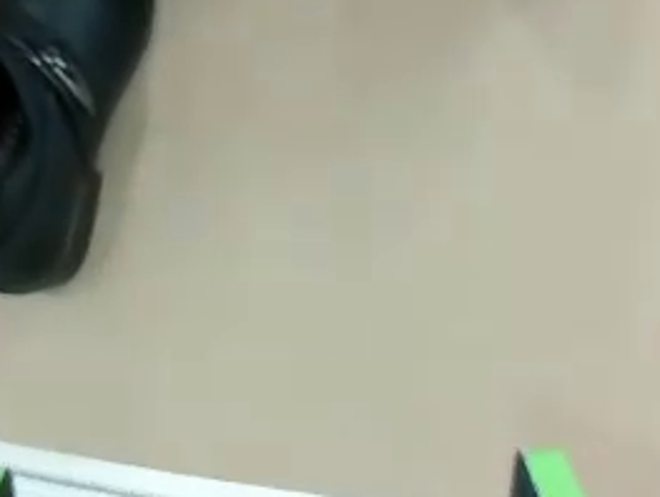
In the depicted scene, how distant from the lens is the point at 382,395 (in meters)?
0.473

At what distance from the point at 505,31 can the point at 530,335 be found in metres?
0.161

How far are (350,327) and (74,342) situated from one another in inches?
6.28

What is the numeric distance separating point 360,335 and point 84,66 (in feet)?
0.669

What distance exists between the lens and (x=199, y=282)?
1.625ft

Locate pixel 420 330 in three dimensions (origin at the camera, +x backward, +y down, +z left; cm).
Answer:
(-47.2, 4.2, -4.7)

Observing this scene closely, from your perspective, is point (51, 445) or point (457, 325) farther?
point (51, 445)

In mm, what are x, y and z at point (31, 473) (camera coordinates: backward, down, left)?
(-646, 171, 222)

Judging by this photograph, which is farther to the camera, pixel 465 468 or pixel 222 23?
pixel 222 23

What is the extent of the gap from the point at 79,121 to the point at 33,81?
34 mm

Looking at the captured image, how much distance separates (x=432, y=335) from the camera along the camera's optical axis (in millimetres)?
471

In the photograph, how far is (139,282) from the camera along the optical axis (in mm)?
502

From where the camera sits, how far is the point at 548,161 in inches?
18.38

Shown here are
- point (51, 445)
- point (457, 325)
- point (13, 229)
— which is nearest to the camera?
point (13, 229)

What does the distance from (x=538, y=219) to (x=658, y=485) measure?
15.3cm

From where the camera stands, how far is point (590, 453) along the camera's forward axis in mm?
451

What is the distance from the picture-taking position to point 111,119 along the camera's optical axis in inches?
20.14

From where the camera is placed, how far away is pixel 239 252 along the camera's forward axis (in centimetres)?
49.3

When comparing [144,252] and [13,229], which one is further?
[144,252]

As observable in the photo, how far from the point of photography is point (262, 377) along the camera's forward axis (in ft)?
1.593

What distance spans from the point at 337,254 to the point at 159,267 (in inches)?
3.95

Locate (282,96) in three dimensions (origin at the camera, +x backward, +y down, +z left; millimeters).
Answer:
(-495, -83, 26)

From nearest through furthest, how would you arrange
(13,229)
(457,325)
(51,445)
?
(13,229), (457,325), (51,445)
